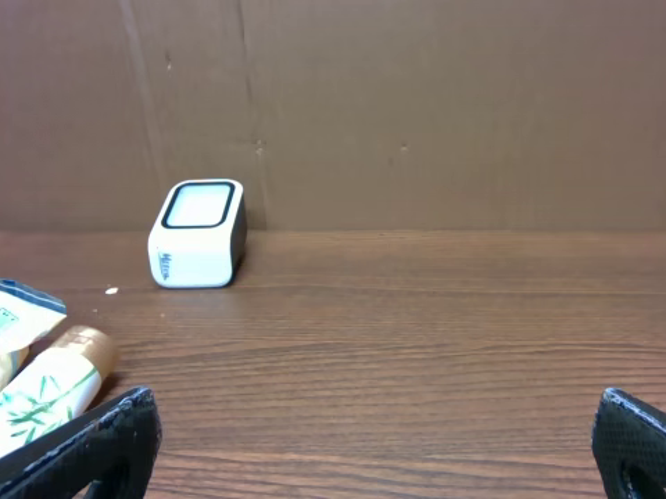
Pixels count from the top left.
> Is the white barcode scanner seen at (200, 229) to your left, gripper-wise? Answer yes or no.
yes
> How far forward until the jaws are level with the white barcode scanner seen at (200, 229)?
15.1 inches
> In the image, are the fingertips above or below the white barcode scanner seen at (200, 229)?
below
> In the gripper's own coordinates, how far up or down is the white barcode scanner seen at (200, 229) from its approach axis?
down by 4.5 inches
